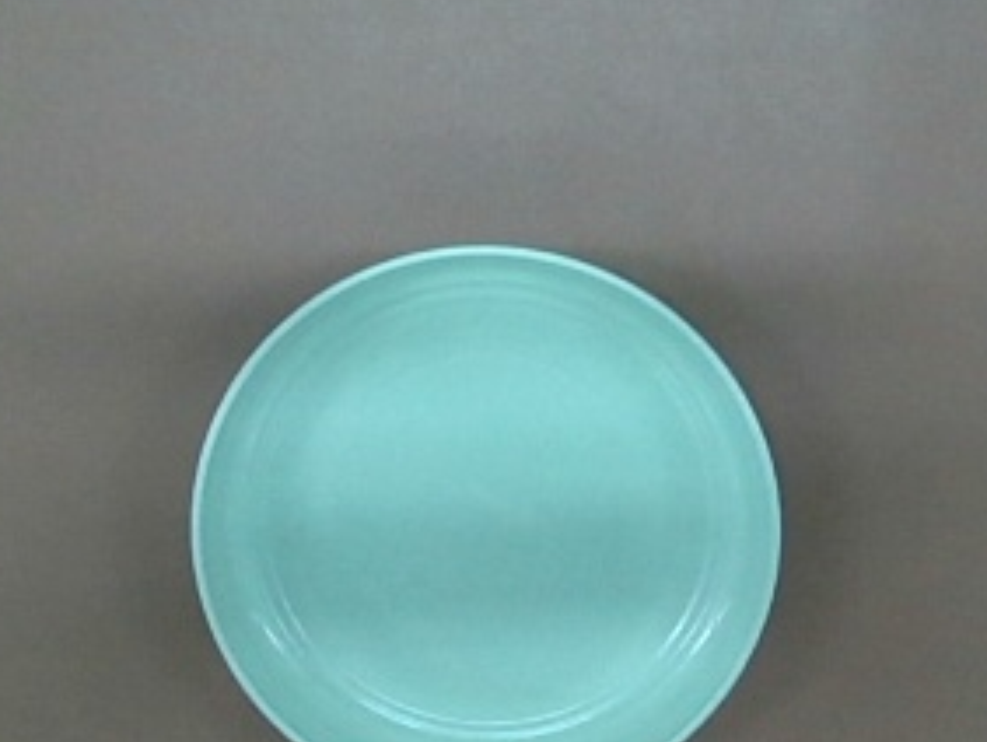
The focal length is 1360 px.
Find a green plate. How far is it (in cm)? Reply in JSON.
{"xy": [488, 509], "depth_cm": 47.7}
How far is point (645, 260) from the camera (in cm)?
46.7
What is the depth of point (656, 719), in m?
0.47
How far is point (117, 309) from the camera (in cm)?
47.2
